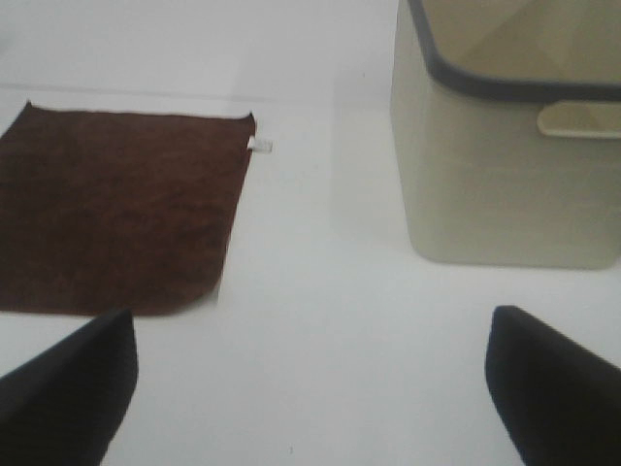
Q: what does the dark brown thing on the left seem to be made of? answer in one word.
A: fabric
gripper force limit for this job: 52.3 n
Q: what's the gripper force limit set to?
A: 52.3 n
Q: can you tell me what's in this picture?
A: a dark brown cloth with a small pale tag lies on a white surface beside an open beige bin, with two dark gripper fingers at the bottom corners.
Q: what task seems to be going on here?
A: the gripper may be about to pick up the brown cloth and put it in the bin.
Q: For this image, determine the depth of the towel at (117, 208). (in cm) Number only.
A: 55.2
